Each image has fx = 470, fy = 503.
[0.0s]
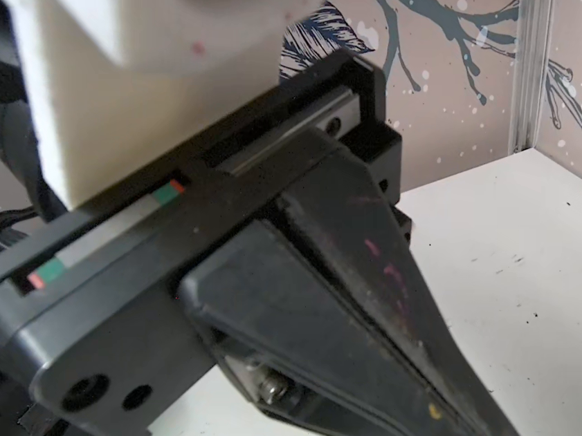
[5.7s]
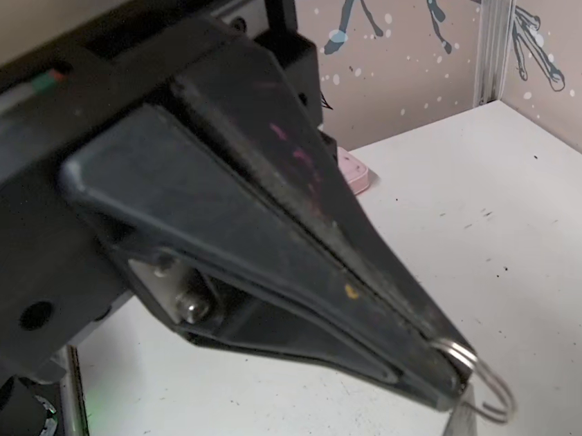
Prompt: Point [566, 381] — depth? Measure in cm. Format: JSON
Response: {"result_cm": 39.2}

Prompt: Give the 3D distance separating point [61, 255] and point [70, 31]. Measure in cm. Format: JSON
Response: {"result_cm": 4.3}

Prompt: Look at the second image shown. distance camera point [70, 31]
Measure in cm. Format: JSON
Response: {"result_cm": 11.5}

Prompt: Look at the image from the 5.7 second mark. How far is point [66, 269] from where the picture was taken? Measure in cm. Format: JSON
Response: {"result_cm": 11.3}

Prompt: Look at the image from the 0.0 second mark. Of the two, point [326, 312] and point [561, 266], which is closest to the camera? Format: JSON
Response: {"result": "point [326, 312]"}

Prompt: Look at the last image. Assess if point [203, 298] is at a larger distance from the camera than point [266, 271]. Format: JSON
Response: {"result": true}

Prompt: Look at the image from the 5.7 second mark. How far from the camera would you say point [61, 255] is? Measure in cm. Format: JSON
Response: {"result_cm": 10.7}

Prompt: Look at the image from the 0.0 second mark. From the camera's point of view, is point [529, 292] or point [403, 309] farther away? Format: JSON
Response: {"result": "point [529, 292]"}

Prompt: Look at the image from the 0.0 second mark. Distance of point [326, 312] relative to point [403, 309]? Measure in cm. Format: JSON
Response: {"result_cm": 1.5}

